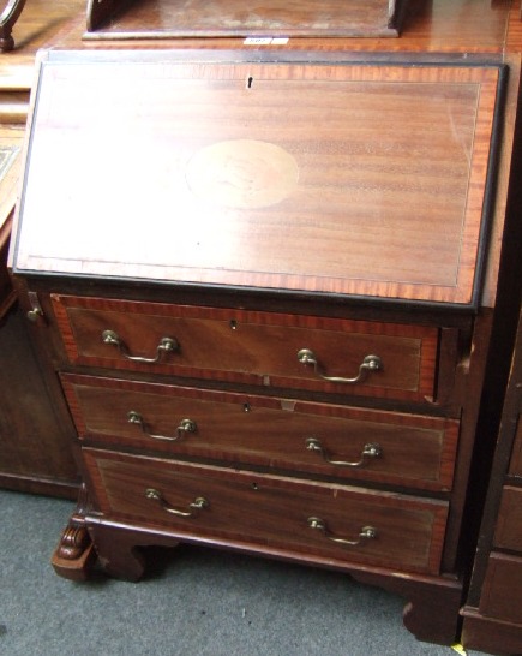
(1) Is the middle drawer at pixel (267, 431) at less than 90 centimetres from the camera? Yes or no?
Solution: No.
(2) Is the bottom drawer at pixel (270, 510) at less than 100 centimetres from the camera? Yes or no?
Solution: No.
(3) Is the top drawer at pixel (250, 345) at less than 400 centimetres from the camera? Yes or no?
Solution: Yes.
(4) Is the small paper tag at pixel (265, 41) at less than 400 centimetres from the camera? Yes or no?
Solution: Yes.
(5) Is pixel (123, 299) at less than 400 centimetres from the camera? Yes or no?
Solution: Yes.
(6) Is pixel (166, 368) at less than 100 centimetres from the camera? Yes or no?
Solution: No.
